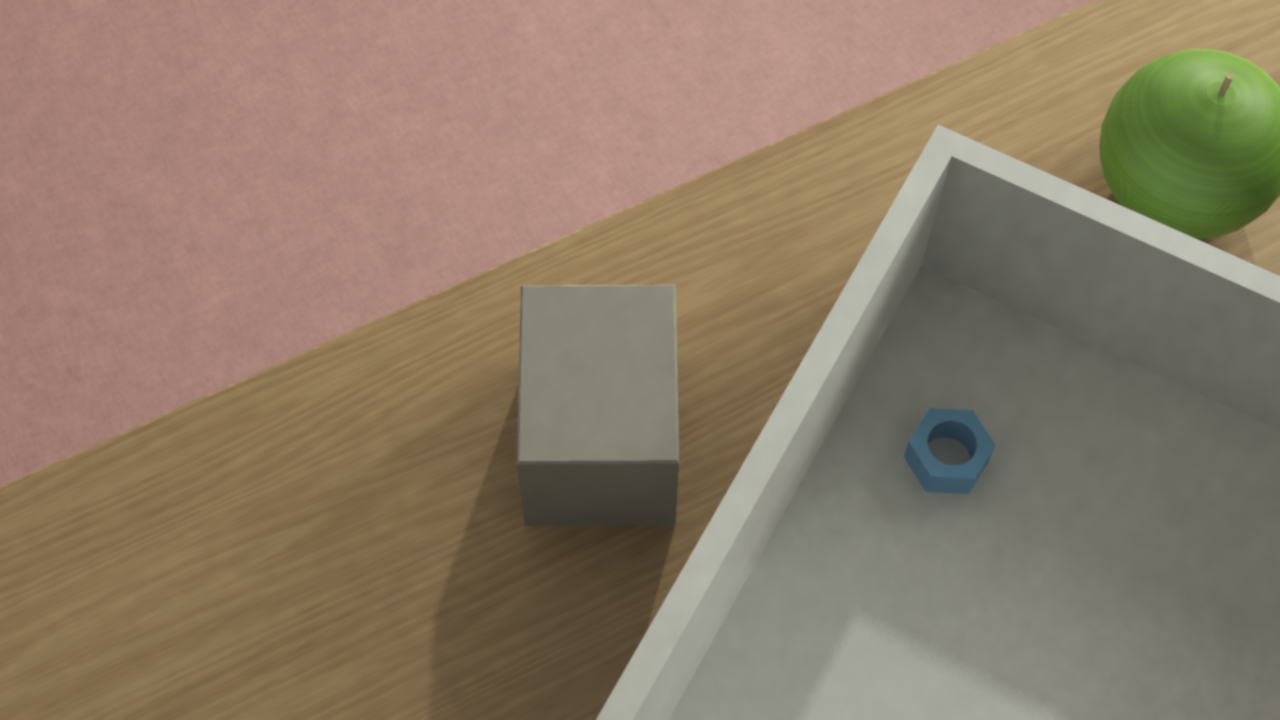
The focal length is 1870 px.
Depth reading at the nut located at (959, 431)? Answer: 25.4 inches
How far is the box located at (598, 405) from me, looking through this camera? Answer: 23.6 inches
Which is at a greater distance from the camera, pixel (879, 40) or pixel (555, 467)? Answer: pixel (879, 40)
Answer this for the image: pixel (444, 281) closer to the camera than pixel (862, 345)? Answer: no
